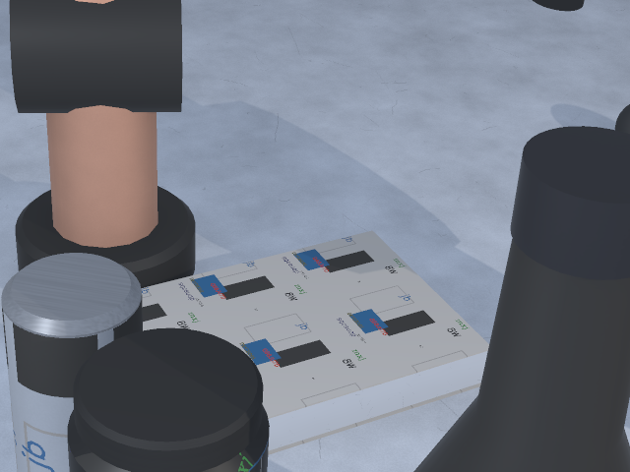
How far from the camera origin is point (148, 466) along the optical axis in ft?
1.356

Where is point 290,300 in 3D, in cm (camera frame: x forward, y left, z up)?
(67.8, 1.3, -3.4)

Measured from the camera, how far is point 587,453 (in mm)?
268

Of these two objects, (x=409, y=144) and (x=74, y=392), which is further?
(x=409, y=144)

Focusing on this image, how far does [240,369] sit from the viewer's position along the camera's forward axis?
0.443 m

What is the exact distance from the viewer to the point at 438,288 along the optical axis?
0.737 m

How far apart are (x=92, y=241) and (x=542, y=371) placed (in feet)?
1.513

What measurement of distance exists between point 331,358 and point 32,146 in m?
0.311

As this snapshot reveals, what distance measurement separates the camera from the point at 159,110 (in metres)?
0.654

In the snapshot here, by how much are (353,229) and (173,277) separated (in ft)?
0.439

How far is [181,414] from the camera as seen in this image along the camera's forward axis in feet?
1.383

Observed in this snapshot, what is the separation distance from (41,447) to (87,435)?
88 mm

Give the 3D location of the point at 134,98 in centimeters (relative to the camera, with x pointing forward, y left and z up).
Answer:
(63.8, 9.0, 6.8)

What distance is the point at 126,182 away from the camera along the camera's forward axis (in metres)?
0.673

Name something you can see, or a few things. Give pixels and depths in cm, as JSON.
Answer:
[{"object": "book", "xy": [329, 333], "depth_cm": 65.5}]

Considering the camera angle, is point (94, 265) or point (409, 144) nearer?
point (94, 265)

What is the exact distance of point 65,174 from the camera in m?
0.672

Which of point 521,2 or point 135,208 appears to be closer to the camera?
point 135,208
